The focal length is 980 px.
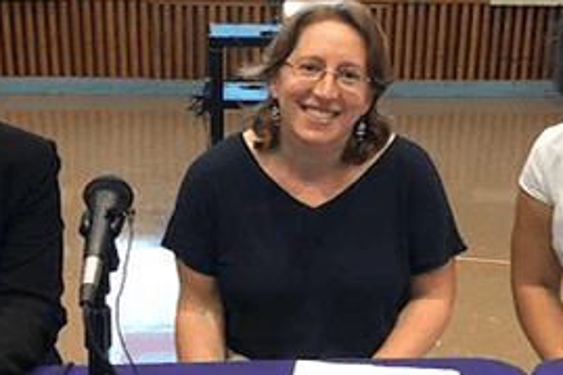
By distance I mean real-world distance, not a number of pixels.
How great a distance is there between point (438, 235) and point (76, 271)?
1904mm

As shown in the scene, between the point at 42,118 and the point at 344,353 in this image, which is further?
the point at 42,118

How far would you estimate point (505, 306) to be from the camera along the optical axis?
335 cm

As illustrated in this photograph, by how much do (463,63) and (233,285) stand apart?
4880mm

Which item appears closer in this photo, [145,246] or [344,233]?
[344,233]

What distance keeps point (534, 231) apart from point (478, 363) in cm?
53

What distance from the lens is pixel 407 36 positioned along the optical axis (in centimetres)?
640

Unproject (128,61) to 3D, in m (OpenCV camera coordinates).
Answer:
(-0.99, -0.81, 6.35)

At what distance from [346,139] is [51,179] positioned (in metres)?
0.56

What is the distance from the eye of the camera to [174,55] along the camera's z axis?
6.36 metres

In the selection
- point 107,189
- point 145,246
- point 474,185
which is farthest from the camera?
point 474,185

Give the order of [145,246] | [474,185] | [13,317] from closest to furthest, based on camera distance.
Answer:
[13,317] < [145,246] < [474,185]

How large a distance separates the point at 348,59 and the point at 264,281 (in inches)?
17.7

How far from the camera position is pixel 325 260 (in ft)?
6.13

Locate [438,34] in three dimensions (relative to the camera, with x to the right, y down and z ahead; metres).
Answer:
(1.03, -1.00, 6.41)

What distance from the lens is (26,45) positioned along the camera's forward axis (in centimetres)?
629

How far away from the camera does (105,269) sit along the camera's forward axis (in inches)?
45.9

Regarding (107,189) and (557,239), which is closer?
(107,189)

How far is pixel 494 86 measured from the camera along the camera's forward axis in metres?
6.57

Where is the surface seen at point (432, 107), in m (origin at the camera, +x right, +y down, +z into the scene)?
(0.96, -0.51, 6.22)

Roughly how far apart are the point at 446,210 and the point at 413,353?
29cm

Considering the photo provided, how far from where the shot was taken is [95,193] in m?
1.22

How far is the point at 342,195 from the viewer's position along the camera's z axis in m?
1.87
